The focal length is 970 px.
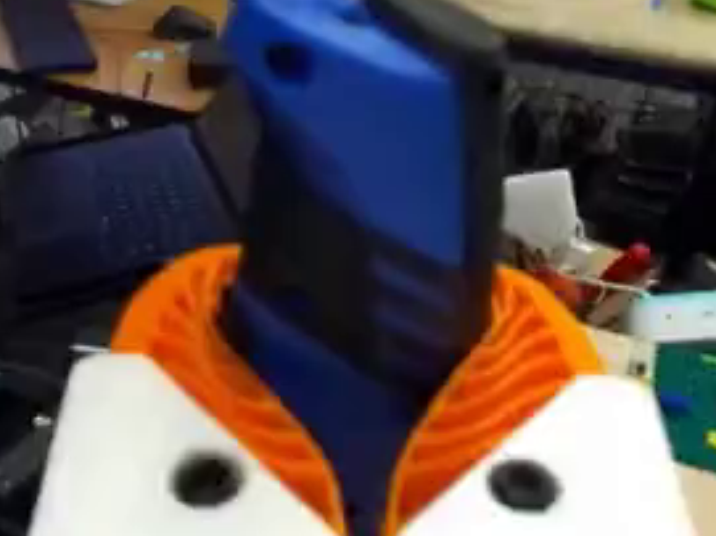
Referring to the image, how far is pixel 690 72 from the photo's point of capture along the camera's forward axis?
2.068 metres

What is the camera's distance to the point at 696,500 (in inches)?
29.66

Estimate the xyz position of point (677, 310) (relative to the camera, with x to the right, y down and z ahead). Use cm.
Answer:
(33.0, 4.3, 101.1)

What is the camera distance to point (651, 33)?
2.180m

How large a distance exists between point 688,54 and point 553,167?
0.925 meters

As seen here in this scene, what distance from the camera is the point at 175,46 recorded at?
5.861 ft

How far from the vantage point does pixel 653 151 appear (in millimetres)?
2773

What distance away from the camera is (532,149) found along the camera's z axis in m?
2.979

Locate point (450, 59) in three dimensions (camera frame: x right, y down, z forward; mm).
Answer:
(14, -31, 143)

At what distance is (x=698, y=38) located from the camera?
7.129 feet

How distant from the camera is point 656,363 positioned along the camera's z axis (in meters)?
0.898

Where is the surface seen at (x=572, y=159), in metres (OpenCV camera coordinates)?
(0.655, -0.335, 2.975)

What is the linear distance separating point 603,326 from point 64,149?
682 millimetres

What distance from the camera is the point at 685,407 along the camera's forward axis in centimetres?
83.8
